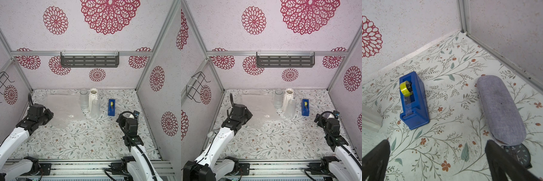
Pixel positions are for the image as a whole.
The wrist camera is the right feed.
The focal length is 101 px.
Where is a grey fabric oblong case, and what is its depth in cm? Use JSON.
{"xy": [499, 108], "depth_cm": 20.1}
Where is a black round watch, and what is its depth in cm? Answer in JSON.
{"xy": [518, 154], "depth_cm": 18.1}
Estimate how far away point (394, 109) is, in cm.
35.6
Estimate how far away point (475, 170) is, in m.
0.195
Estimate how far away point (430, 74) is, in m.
0.396
